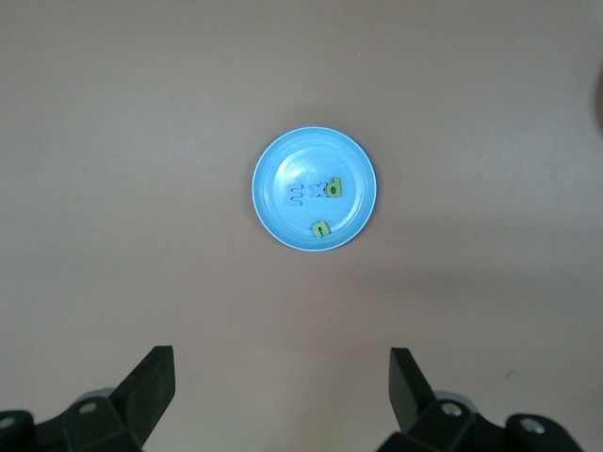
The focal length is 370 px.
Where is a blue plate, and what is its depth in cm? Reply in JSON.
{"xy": [315, 183], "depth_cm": 60.1}
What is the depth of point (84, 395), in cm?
68.1
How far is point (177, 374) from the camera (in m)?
0.667
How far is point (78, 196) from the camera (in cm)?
62.9
